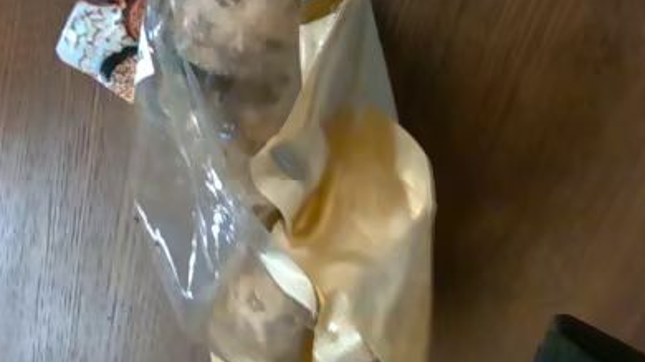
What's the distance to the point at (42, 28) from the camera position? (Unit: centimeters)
17.1 cm.

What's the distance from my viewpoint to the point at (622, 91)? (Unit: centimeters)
17.1 cm.

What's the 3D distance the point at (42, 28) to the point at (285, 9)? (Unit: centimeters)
10.8 cm.

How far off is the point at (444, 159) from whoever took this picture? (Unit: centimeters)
18.0 cm.

